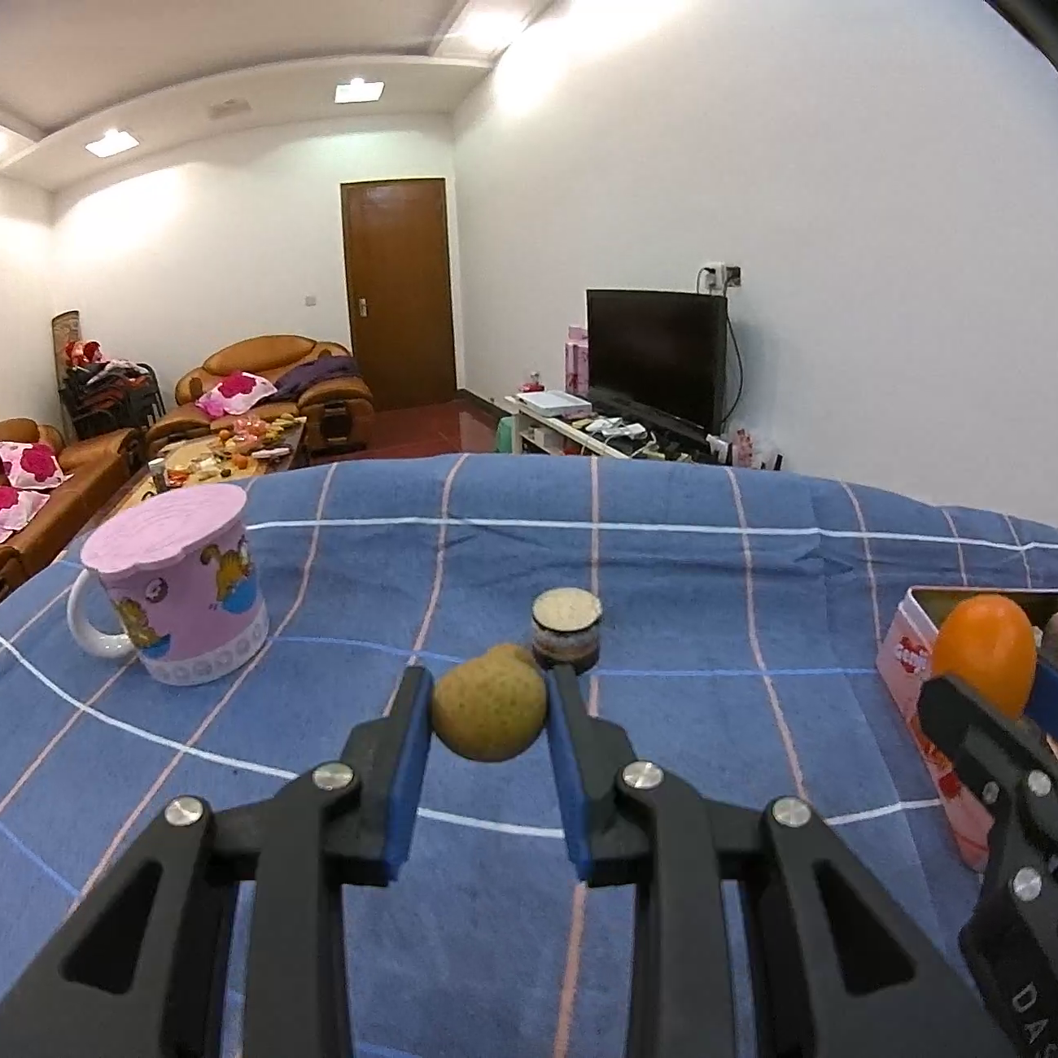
How long would a straight line from the pink cartoon cup at 174,567 to the brownish fruit at 491,703 be? My estimate is 17.7 cm.
How much jaw opening does the brownish fruit at 491,703 require? Around 2.7 cm, I'd say.
